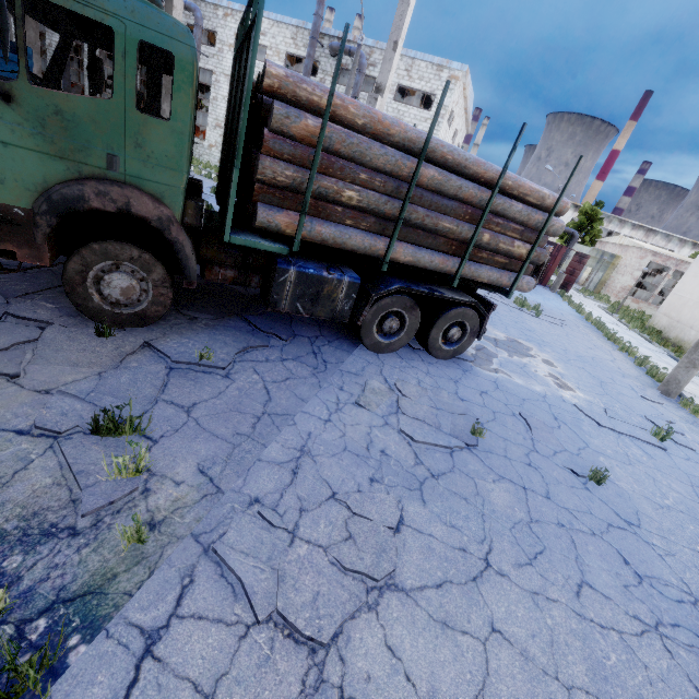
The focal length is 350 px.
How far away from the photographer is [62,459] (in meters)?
3.00

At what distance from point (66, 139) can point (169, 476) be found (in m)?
3.70

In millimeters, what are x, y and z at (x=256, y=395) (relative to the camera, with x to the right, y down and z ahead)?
(-1218, 605, 4559)

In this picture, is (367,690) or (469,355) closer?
(367,690)

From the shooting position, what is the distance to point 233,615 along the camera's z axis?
2393 millimetres

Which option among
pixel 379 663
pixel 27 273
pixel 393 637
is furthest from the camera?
pixel 27 273

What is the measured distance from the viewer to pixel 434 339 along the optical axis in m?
7.18

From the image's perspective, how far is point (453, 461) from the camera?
15.1ft

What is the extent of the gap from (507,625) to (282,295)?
15.0 feet

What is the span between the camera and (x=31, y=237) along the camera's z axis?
404cm

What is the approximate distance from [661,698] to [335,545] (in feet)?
9.21

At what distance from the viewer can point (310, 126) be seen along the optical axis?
4.29 metres

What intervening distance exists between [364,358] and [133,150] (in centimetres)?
443

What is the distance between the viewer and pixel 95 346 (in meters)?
4.37

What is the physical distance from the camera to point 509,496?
14.2 ft

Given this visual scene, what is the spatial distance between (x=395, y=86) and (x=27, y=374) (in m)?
28.9

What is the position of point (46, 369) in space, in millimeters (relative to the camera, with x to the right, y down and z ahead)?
(-3340, 223, 3852)

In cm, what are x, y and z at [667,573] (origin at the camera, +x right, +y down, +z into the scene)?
(363, 256, 399)

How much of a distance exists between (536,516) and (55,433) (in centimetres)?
517

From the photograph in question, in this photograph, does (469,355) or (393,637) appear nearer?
(393,637)

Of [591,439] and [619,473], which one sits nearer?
[619,473]

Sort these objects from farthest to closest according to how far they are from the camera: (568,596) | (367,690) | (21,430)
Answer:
(568,596) > (21,430) > (367,690)

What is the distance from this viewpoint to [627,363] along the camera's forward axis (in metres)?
12.7
